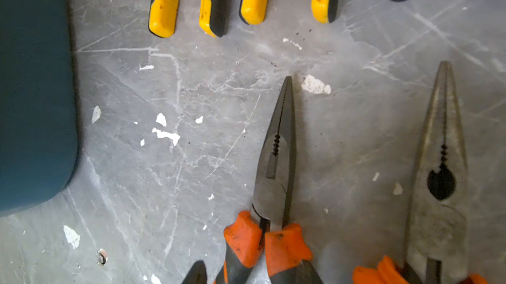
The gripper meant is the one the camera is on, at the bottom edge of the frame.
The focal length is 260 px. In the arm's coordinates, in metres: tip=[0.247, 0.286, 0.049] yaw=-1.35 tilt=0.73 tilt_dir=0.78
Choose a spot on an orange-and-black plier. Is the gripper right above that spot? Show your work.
Orange-and-black plier: at (250, 237)
Spot straight below the gripper: (271, 255)
Gap right in the picture ≈ -0.010 m
Gap up in the picture ≈ 0.005 m
Picture right, in the arm's axes = (cos(yaw), sin(yaw)) = (cos(-1.35), sin(-1.35)) = (0.219, -0.976)
Picture up, in the arm's axes = (-sin(yaw), cos(yaw)) = (0.976, 0.219)
Move = gap right · picture right + gap up · picture up = -0.010 · (0.219, -0.976) + 0.005 · (0.976, 0.219) = (0.003, 0.011) m
New position = tip + move = (0.247, 0.286) + (0.003, 0.011) = (0.250, 0.297) m
Distance to move = √(0.003² + 0.011²) = 0.011 m
Lined up (within 0.02 m)? 0.011 < 0.02, so yes
